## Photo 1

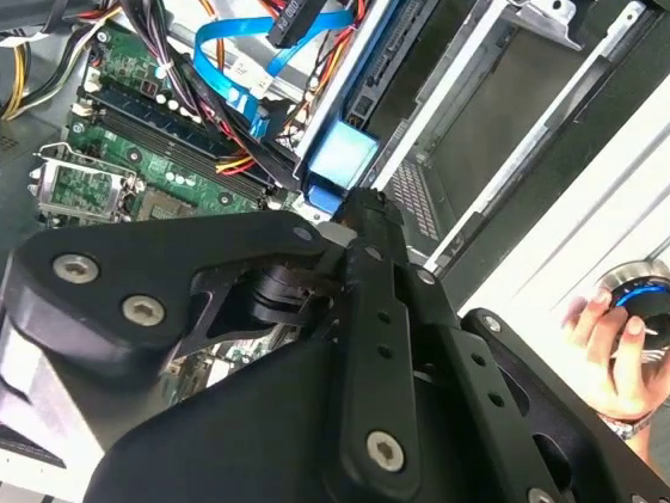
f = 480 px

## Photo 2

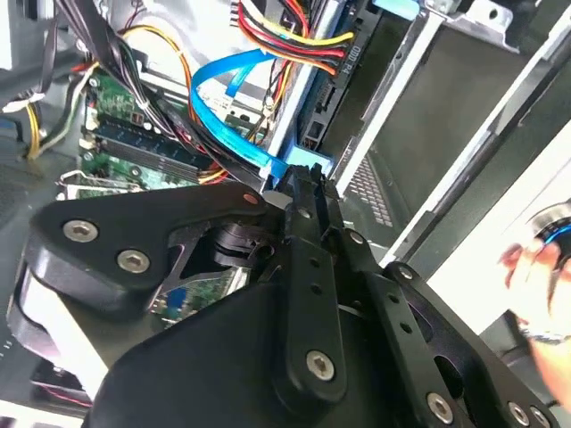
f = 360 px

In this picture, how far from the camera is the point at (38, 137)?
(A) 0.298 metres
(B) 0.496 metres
A
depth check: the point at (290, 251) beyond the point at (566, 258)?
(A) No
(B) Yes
A
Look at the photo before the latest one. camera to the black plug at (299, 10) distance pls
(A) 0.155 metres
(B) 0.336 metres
A
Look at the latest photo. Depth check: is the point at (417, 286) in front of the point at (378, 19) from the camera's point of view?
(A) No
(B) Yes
B
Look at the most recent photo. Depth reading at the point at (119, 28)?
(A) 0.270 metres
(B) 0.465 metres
A
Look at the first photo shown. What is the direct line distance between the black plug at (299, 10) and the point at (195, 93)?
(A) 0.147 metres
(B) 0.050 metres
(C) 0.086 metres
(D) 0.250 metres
A
